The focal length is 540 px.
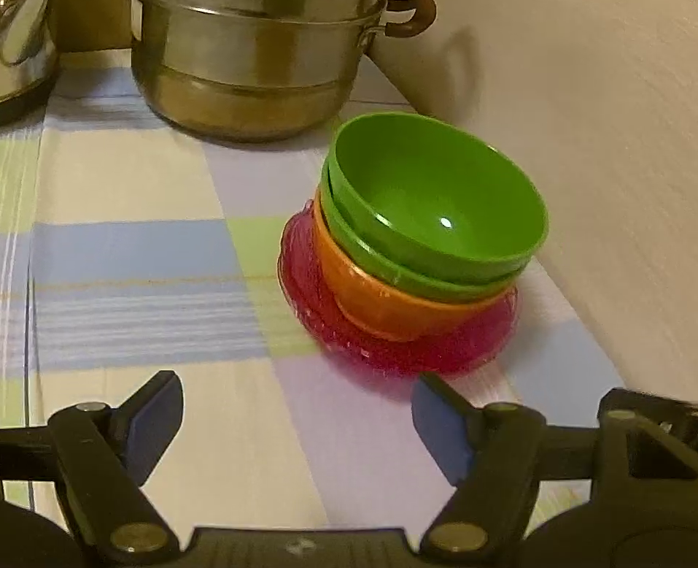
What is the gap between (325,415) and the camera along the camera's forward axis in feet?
1.178

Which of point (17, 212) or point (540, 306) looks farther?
point (540, 306)

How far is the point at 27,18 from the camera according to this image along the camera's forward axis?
0.392m

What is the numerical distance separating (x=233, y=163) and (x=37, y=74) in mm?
249

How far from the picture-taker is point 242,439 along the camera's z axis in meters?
0.332

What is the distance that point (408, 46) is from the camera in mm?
716

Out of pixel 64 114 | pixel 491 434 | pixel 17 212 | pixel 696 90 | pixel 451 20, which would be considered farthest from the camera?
pixel 451 20

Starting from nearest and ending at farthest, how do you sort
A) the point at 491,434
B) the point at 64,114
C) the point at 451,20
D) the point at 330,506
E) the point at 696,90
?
the point at 491,434
the point at 330,506
the point at 696,90
the point at 64,114
the point at 451,20

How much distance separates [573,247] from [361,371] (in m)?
0.261

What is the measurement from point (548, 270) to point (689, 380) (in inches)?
7.72

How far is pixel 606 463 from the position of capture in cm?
7.7

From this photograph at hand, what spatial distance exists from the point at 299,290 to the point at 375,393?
0.301 feet

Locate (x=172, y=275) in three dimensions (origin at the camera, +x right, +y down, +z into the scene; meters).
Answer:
(-0.138, -0.006, 0.410)

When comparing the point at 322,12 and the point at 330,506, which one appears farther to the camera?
the point at 322,12

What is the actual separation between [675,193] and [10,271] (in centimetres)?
54.5

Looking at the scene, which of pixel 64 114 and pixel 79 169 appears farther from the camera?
pixel 64 114

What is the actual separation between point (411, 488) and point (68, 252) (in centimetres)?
31.7

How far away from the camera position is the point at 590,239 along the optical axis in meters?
0.485

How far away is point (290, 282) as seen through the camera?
37.2cm

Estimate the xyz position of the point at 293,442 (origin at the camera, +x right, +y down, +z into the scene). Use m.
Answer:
(-0.034, 0.103, 0.339)

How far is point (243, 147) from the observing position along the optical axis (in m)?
0.548

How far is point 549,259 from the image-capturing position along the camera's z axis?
536 mm

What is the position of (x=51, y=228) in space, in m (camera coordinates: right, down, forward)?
(-0.251, -0.044, 0.409)
